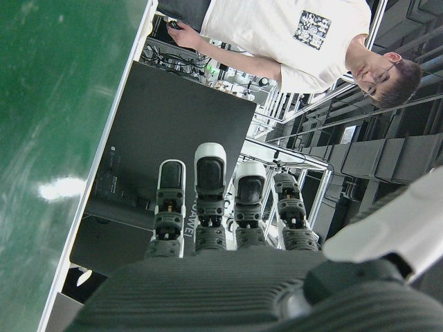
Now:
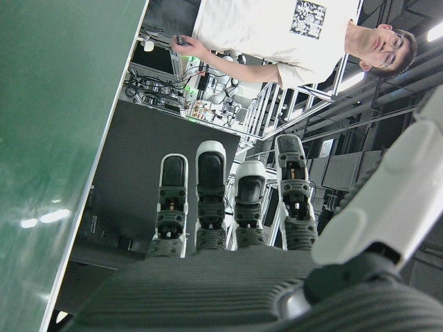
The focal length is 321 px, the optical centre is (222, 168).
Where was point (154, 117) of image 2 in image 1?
[173, 82]
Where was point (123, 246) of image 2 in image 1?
[141, 206]
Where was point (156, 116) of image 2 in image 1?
[175, 80]
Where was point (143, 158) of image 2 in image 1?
[162, 122]
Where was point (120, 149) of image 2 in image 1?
[140, 112]
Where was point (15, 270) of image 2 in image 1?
[48, 171]
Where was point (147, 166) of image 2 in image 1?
[166, 129]
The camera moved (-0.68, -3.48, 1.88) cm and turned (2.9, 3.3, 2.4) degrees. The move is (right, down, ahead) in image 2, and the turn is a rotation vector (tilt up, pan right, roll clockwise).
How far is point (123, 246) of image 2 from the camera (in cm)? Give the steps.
Match in image 1: (141, 206)
Lens distortion: small
Without the rotation = (141, 206) rotated by (-2.9, -3.3, -2.4) degrees = (122, 227)
Disparity in y = 227 - 246 = -19 px
Pixels from centre = 227 - 168 = 59 px
Depth = (focal length * move down - pixels from centre * move ahead) / disparity = (321 * (-3.48) - 59 * 1.88) / (-19) = (-1117.08 - 110.92) / (-19) = -1228 / (-19) = 64.6 cm
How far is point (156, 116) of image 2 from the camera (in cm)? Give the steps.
Match in image 1: (175, 80)
Lens distortion: small
Without the rotation = (175, 80) rotated by (-2.9, -3.3, -2.4) degrees = (153, 99)
Disparity in y = 99 - 116 = -17 px
Pixels from centre = 99 - 168 = -69 px
Depth = (focal length * move down - pixels from centre * move ahead) / disparity = (321 * (-3.48) - (-69) * 1.88) / (-17) = (-1117.08 - (-129.72)) / (-17) = -987.36 / (-17) = 58.1 cm
